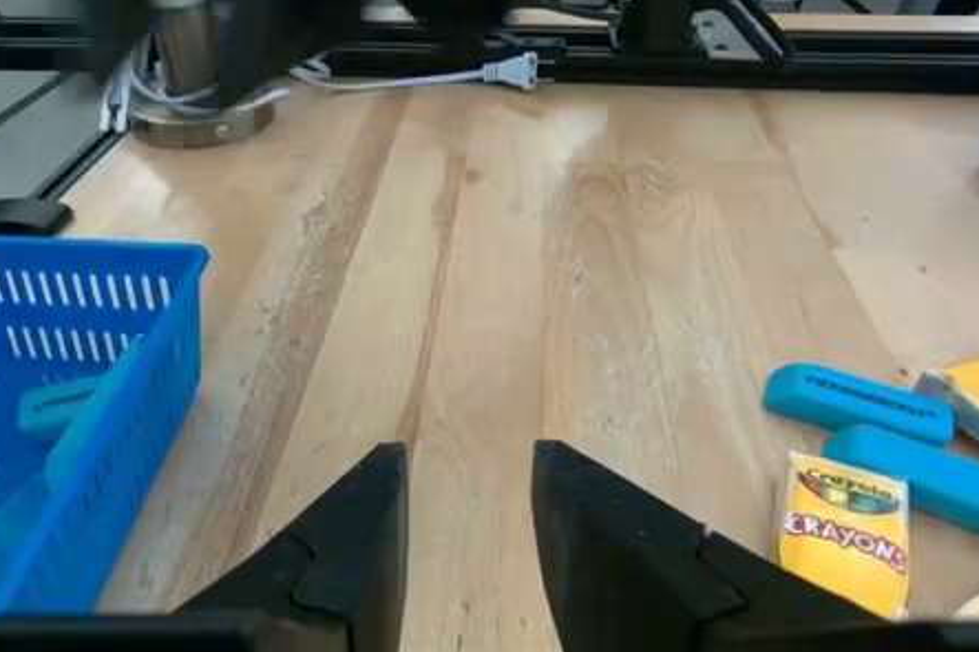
**Question:** vertical offset, wrist-cam image, gripper line to the light-blue eraser near (962, 489)
Answer in inches. No need to be exact. Number only. Use signs: + is down.
**Answer:** +3

**Question:** vertical offset, wrist-cam image, gripper line to the yellow pack near (845, 505)
Answer in inches. No need to be exact. Number only. Use signs: + is down.
**Answer:** +3

**Question:** How far is the light-blue eraser near (962, 489) beyond where the jaws currently end, along the gripper axis? Answer in inches. No need to be exact. Number only.
**Answer:** 4

**Question:** how much further does the gripper need to advance to be level with the yellow pack near (845, 505)
Answer in inches. No need to be exact. Number only.
**Answer:** 4

